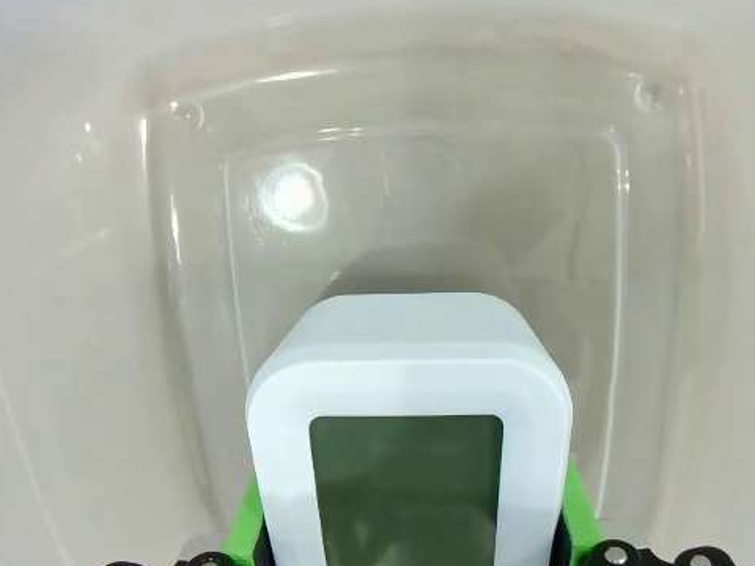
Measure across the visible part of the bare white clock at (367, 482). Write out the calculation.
True size ~ 6.0 cm
Edge pixels: (260, 485), (563, 478)
Size in the image = sqrt((563 - 260)**2 + (485 - 478)**2) = 303 px
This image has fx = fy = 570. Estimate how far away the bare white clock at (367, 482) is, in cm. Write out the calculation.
Distance from the camera = focal length * true size / size in the image = 570 * 6.0 / 303 = 11.3 cm
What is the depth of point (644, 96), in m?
0.139
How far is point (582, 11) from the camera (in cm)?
13.0
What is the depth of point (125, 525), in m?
0.203
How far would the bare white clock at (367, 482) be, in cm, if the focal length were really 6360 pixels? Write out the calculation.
Distance from the camera = focal length * true size / size in the image = 6360 * 6.0 / 303 = 125.9 cm
